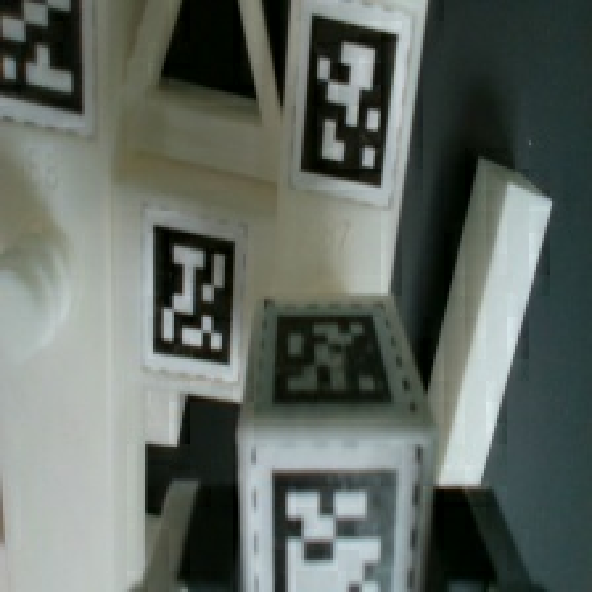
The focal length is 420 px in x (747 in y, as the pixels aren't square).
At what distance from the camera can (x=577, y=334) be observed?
0.745ft

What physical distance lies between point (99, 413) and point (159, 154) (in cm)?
4.5

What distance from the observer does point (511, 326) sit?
0.190 m

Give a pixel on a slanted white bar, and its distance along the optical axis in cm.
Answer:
(492,292), 18.6 cm

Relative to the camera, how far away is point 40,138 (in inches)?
3.96

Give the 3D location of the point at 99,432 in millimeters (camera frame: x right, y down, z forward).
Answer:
(-57, 23, 119)

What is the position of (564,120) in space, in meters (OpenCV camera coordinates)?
(0.127, -0.046, 0.201)

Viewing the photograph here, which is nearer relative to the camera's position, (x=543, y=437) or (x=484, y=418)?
(x=484, y=418)

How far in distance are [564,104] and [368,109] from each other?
15.0cm

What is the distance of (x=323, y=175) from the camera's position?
0.104 metres

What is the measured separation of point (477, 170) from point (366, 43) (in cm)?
12.8

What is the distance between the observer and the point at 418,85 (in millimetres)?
195

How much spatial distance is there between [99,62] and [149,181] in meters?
0.019

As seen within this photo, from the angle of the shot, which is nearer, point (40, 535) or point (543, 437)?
point (40, 535)

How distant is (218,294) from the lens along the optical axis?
11.3 cm

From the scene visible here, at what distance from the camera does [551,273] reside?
8.60 inches

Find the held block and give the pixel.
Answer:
(331,437)

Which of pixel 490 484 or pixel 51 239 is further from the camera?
pixel 490 484

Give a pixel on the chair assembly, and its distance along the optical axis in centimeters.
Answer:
[159,239], 10.9 centimeters

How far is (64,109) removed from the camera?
0.099m
